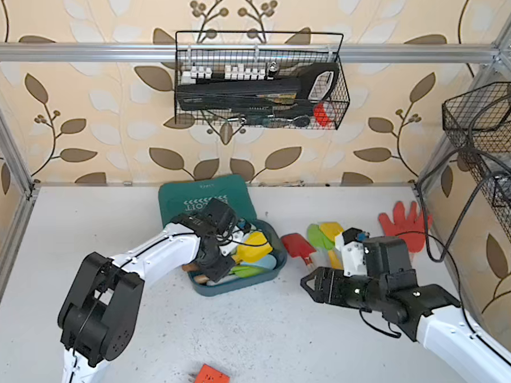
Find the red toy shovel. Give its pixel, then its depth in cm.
(295, 243), 109.5 cm
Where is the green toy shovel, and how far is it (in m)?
(314, 230), 1.121 m
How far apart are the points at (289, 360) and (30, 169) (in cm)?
90.3
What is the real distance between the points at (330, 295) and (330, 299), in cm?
0.7
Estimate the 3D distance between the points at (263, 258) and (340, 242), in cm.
27.4
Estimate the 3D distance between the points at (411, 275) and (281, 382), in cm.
37.1
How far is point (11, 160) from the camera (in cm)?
118.0
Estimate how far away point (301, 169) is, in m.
1.218
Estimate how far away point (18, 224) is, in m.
1.206
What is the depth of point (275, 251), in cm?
105.9
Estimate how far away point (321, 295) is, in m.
0.769
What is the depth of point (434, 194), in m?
1.236
